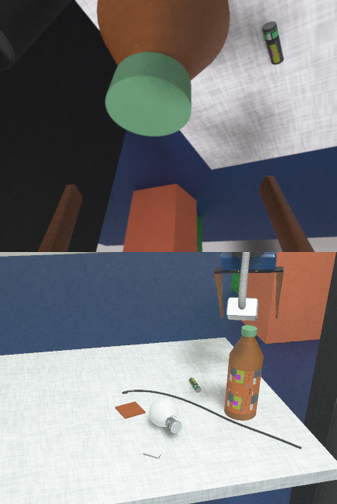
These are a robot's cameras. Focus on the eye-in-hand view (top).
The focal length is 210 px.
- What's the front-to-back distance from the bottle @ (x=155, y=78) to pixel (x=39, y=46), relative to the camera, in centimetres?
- 49.4 centimeters.
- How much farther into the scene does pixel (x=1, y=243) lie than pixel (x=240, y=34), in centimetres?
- 12.9 centimeters.
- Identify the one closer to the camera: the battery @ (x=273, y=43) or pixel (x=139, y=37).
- Pixel (x=139, y=37).
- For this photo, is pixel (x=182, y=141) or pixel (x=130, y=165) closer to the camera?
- Pixel (x=182, y=141).
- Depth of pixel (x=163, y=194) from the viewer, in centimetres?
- 224.6 centimeters.
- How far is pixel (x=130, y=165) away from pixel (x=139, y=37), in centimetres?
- 201.0 centimeters.
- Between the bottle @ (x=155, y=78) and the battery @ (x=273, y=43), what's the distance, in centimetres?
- 22.7 centimeters.
